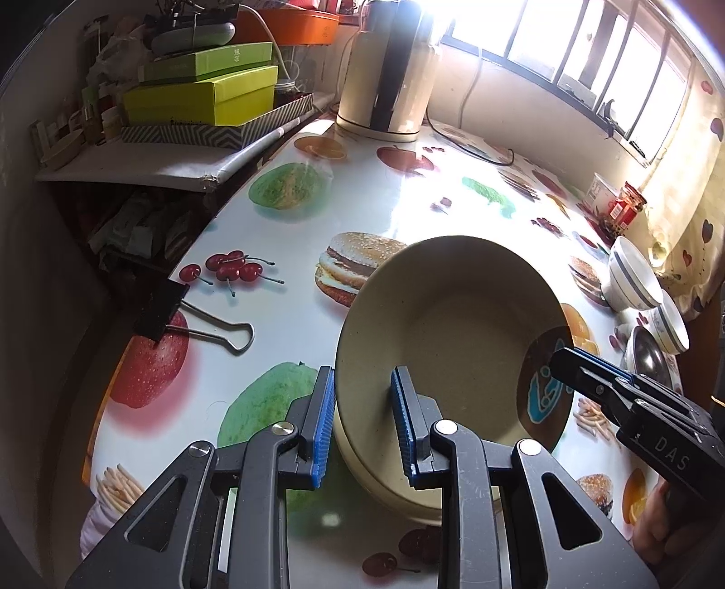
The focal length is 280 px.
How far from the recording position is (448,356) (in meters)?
0.136

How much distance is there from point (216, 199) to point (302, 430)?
34.3cm

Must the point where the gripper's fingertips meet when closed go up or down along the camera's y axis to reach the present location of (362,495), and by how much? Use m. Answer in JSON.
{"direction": "down", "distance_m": 0.071}

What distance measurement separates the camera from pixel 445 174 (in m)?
0.342

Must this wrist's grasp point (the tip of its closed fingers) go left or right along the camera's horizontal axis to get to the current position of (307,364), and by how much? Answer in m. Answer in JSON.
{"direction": "left", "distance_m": 0.032}

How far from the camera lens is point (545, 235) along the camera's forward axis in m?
0.315

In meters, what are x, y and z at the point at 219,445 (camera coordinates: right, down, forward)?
(-0.080, 0.080, 0.128)

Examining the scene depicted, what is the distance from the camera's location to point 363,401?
0.113 metres

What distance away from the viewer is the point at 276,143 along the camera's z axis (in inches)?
14.89

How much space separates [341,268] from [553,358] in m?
0.162

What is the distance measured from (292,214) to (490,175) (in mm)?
337

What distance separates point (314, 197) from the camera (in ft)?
0.848

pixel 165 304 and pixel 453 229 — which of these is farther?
pixel 453 229

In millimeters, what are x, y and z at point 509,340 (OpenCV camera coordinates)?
(86, 21, 143)

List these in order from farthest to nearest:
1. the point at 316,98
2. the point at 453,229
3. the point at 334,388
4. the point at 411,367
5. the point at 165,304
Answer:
1. the point at 316,98
2. the point at 453,229
3. the point at 165,304
4. the point at 411,367
5. the point at 334,388

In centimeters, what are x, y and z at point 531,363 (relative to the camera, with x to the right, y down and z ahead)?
(10.0, 3.5, 13.9)

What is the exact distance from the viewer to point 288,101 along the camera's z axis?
0.394m

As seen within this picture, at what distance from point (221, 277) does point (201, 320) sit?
0.125ft

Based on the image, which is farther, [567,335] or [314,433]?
[567,335]

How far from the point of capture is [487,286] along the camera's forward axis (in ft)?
0.482

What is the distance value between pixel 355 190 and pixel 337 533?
292 millimetres

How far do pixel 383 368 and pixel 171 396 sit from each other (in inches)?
5.12

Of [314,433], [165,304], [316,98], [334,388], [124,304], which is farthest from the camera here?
[124,304]

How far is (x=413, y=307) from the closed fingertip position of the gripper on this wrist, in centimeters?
4.3

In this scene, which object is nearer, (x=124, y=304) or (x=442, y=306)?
(x=442, y=306)

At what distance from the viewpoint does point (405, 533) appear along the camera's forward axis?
0.379 feet

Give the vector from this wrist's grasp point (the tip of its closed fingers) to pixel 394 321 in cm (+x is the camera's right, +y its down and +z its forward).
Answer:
(1.6, -2.7, 0.1)
